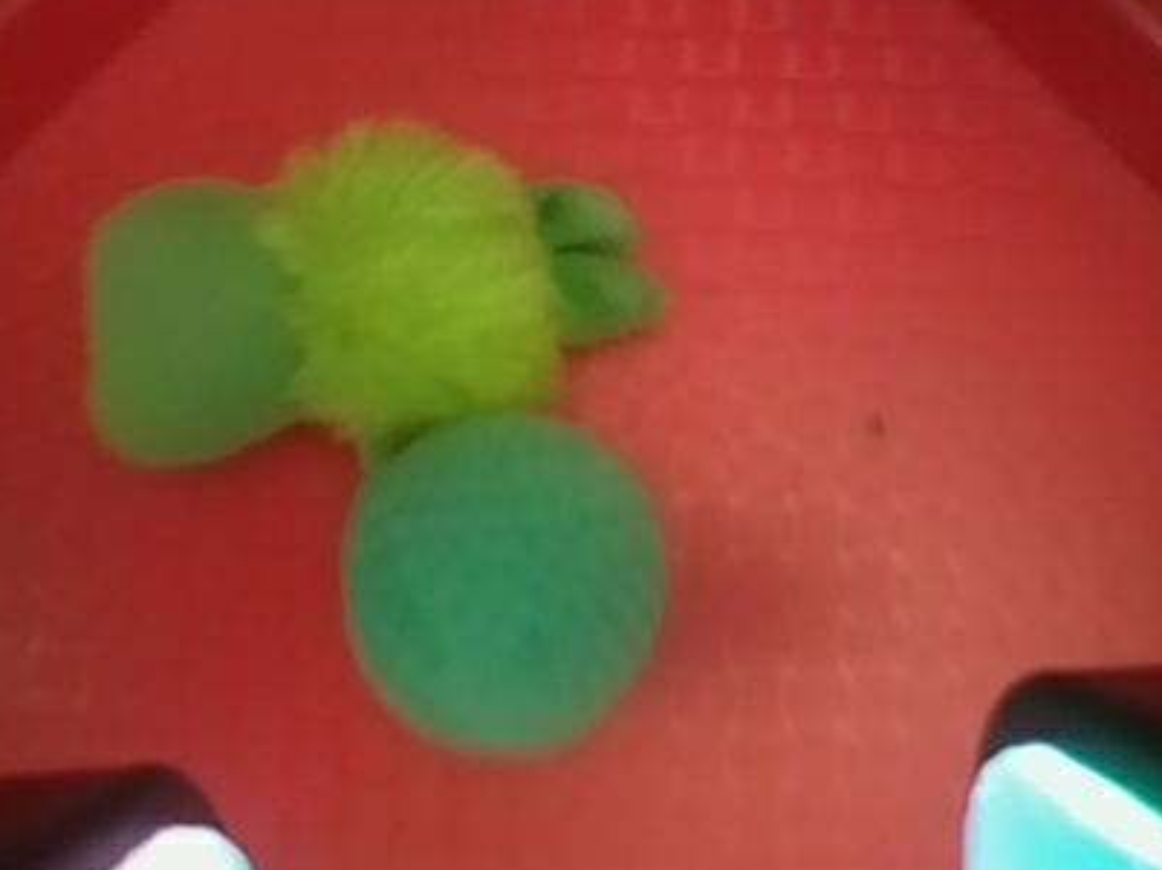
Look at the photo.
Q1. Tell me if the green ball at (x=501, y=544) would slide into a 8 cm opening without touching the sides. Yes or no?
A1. Yes.

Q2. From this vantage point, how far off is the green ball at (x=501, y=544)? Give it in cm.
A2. Maybe 10.5 cm.

